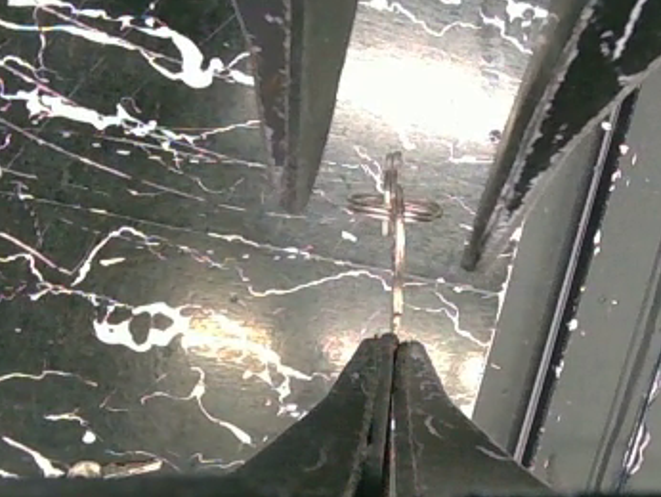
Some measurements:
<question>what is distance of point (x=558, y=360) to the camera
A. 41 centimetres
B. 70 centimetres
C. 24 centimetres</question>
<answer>A</answer>
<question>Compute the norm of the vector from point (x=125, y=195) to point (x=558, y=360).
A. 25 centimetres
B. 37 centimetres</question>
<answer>A</answer>
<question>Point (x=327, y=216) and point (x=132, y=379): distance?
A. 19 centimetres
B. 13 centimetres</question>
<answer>B</answer>
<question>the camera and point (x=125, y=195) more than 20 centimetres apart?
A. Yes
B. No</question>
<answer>A</answer>
